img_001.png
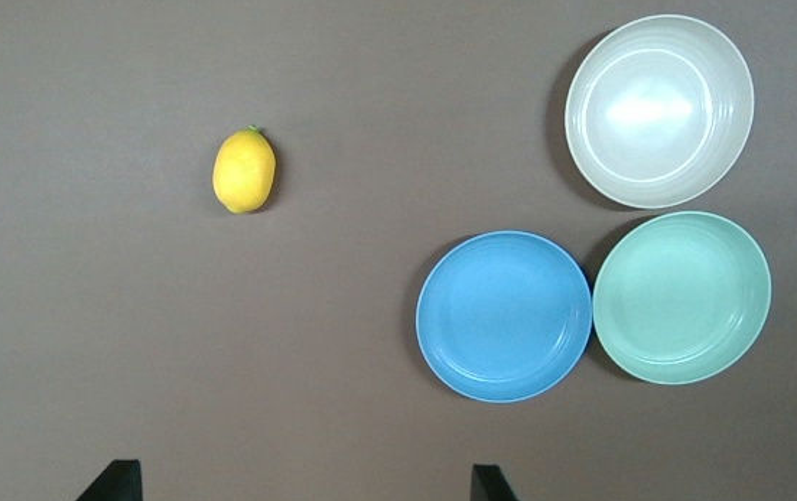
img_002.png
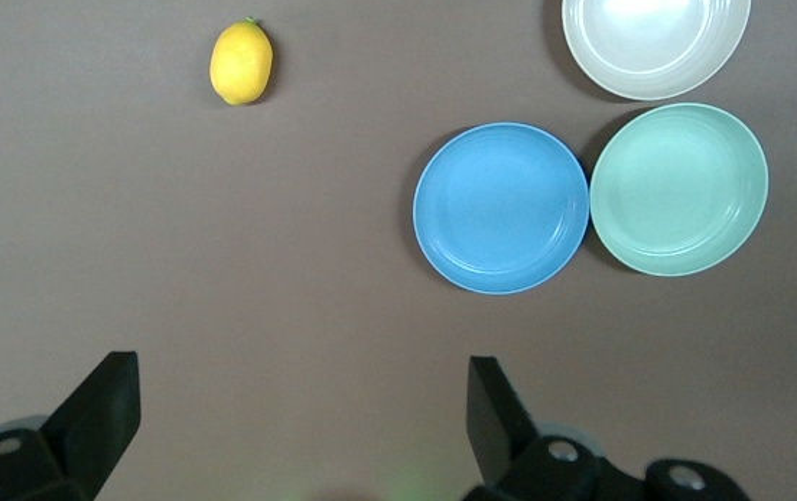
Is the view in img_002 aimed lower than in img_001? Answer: yes
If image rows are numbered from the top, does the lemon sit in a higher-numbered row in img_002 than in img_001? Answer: no
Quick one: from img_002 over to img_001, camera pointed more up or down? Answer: up
